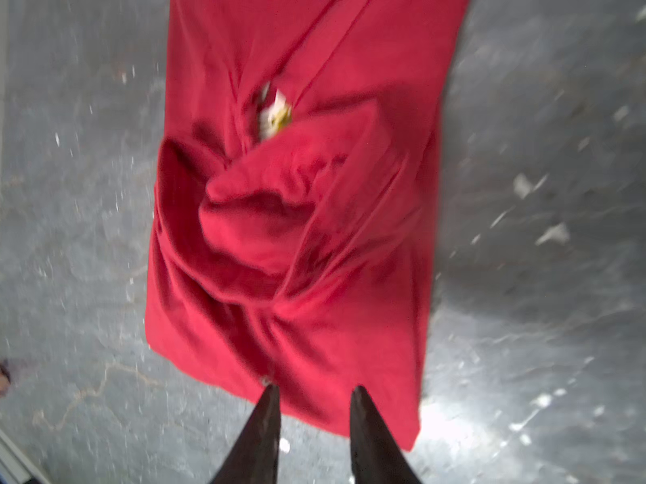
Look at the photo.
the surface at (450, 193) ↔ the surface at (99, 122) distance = 32.6 cm
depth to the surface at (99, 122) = 26.5 cm
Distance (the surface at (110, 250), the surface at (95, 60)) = 17.9 cm
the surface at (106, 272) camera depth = 26.5 cm
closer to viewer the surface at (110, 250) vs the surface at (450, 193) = the surface at (450, 193)
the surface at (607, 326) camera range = 12.0 cm
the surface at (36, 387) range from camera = 33.1 cm
